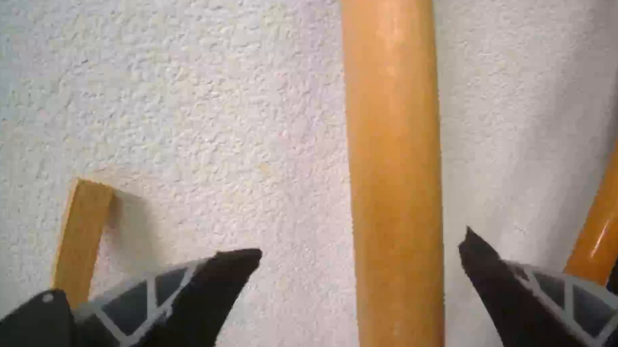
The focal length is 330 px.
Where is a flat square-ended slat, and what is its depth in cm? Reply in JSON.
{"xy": [391, 119], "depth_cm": 9.6}
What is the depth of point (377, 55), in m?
0.095
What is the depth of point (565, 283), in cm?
7.6
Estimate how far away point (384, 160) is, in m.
0.095
